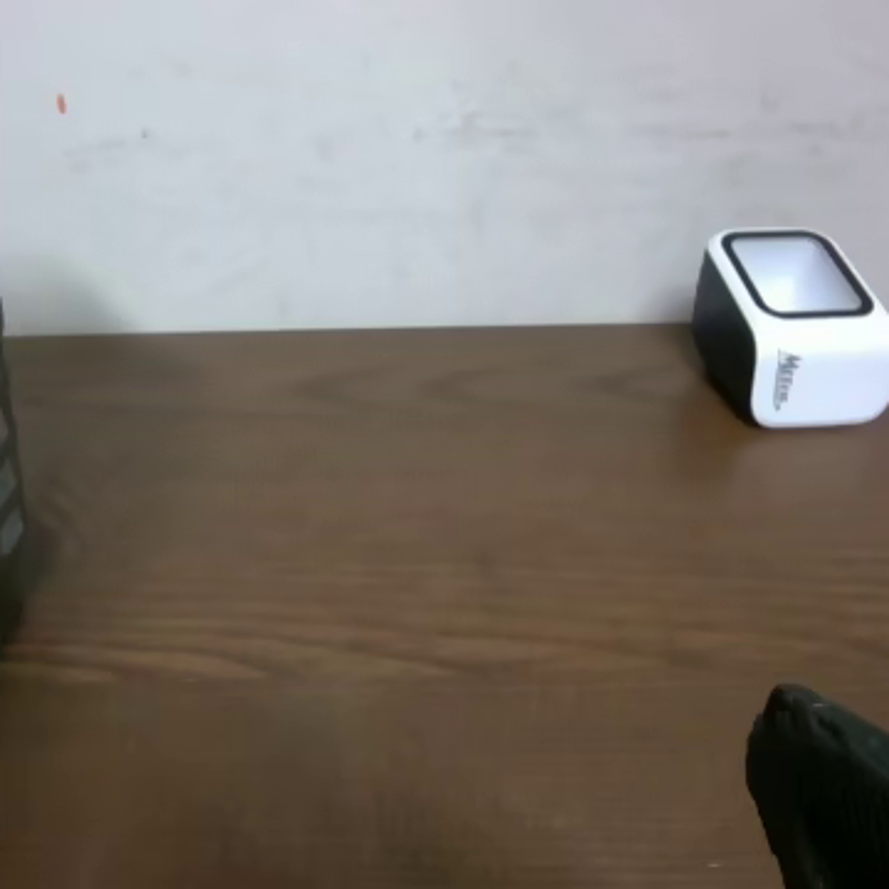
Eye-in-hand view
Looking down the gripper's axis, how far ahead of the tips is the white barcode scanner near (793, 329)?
Roughly 370 millimetres.
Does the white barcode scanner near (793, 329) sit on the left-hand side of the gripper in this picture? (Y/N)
N
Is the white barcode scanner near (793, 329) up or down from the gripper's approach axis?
Down.
